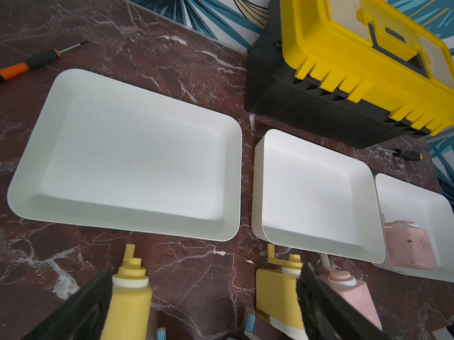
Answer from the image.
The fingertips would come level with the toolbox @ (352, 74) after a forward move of 9.1 inches.
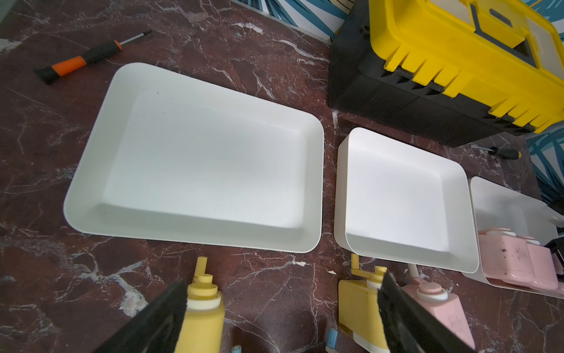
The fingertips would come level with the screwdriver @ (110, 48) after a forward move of 9.5 inches.
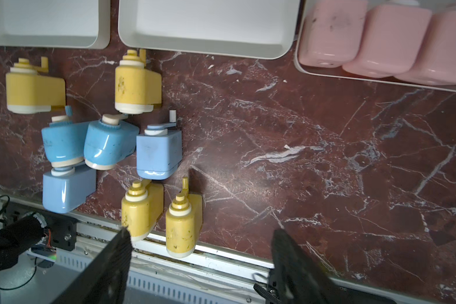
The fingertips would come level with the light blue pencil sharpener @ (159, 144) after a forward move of 7.3 inches.
